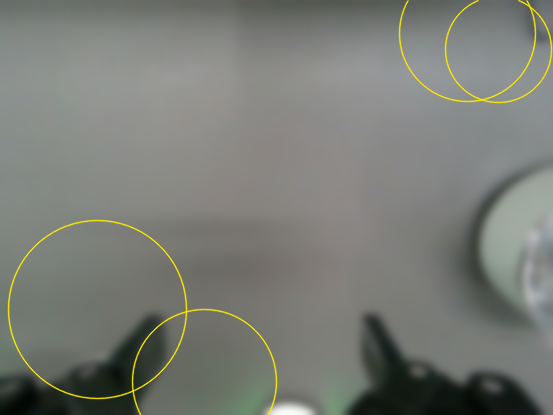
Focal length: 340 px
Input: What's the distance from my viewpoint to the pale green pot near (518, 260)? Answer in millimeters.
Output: 447mm
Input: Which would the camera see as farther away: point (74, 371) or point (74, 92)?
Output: point (74, 92)
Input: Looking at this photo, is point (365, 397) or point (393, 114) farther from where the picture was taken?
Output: point (393, 114)
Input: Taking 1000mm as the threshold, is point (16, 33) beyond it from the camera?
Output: no
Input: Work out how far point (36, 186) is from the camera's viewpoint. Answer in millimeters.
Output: 629mm
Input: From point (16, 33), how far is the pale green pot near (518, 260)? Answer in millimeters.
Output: 859mm
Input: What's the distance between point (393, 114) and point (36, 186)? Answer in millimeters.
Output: 659mm
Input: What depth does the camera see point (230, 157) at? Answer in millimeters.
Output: 575mm
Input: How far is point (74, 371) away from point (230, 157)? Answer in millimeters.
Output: 488mm
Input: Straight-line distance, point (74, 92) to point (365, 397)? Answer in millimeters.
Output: 670mm
